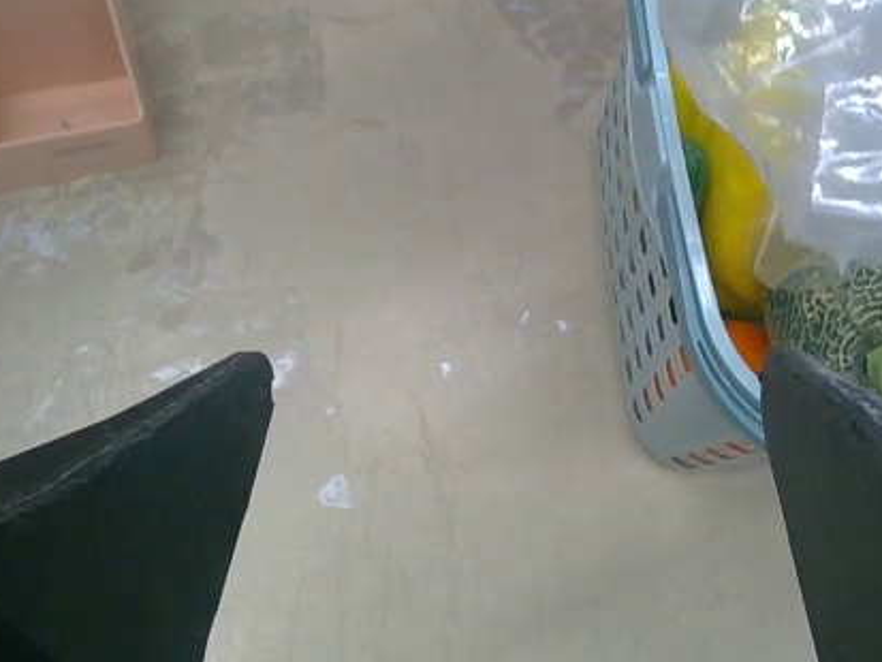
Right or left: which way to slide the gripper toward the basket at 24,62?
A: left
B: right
A
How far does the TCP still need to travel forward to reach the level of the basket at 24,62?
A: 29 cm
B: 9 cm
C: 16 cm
A
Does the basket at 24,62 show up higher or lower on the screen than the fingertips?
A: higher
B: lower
A
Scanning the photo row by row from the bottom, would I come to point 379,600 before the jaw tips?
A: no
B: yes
B
